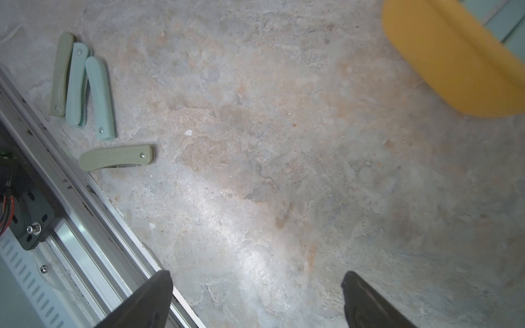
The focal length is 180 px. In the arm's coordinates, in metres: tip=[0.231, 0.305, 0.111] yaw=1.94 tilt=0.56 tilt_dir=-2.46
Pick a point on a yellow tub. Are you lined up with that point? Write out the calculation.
Yellow tub: pixel (462, 60)
Going straight down, the gripper lands at: (273, 230)
Gap right in the image ≈ 0.131 m
Gap up in the image ≈ 0.124 m
Image right, in the arm's axes = (cos(yaw), sin(yaw)) = (cos(1.94), sin(1.94)) = (-0.361, 0.933)
Image up, in the arm's axes = (-sin(yaw), cos(yaw)) = (-0.933, -0.361)
Move = gap right × image right + gap up × image up = 0.131 × (-0.361, 0.933) + 0.124 × (-0.933, -0.361) = (-0.163, 0.077) m
Goal = tip + move = (0.231, 0.305) + (-0.163, 0.077) = (0.068, 0.382) m
Length of the move = √((-0.163)² + 0.077²) = 0.180 m
Lined up (within 0.02 m)? 0.180 ≥ 0.02, so no
